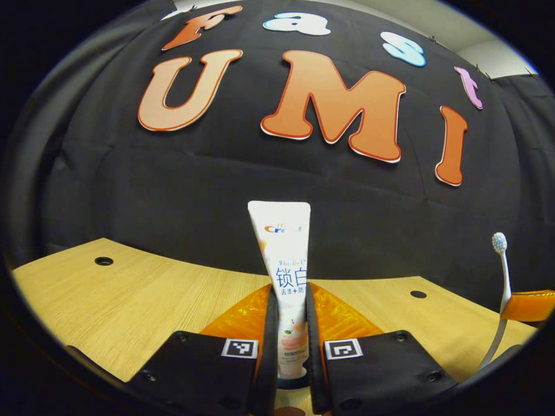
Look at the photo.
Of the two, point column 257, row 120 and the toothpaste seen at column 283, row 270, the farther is point column 257, row 120.
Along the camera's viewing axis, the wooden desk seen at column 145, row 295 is 11.3 in out.
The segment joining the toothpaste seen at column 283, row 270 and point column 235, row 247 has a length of 15.7 in.
